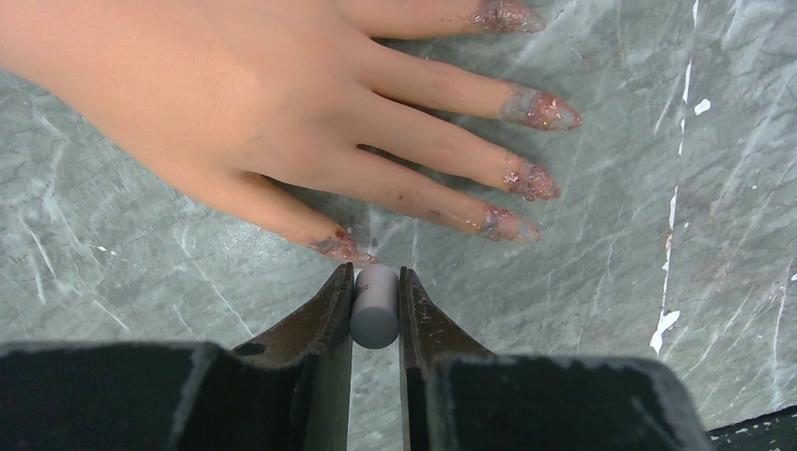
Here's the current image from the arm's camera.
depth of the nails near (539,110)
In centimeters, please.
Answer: 14.6 centimeters
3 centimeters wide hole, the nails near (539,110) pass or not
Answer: yes
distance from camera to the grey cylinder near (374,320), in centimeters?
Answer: 11.8 centimeters
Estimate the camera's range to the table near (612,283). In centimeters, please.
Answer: 21.6 centimeters
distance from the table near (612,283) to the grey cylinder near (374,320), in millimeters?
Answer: 157 millimeters
